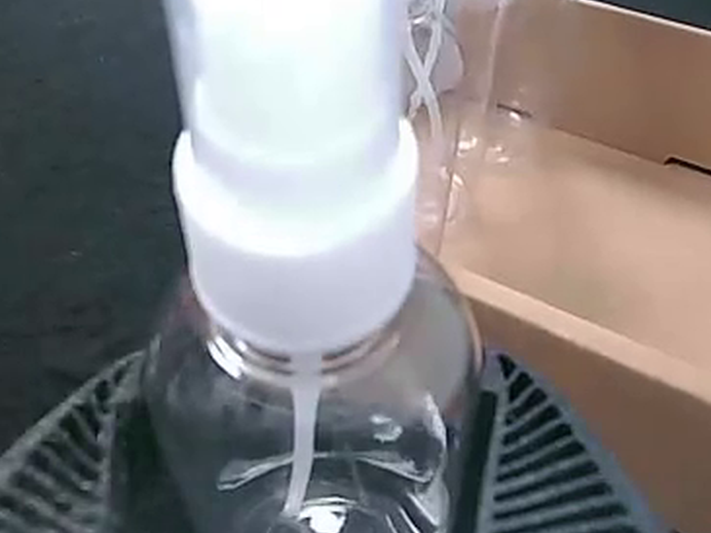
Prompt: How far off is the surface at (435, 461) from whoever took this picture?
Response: 11.6 centimetres

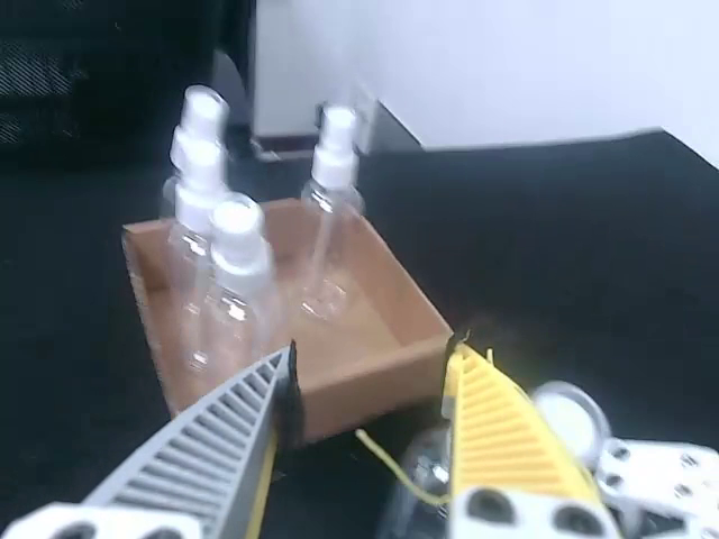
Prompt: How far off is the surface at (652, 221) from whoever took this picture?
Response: 52.7 centimetres

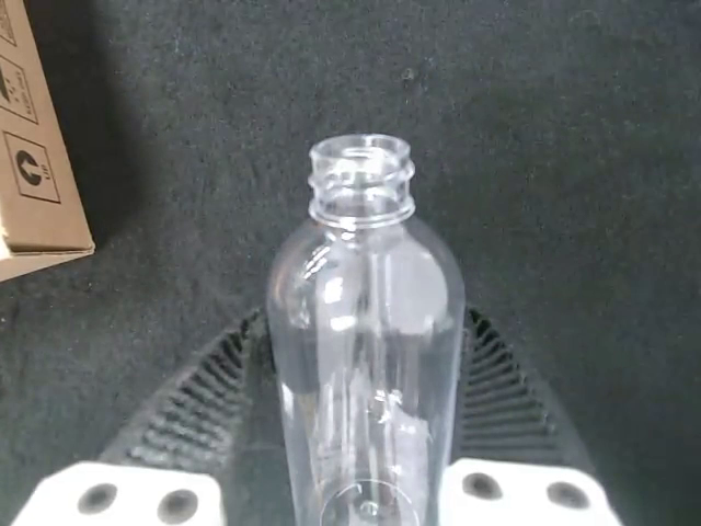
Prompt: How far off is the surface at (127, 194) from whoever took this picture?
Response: 20.4 centimetres

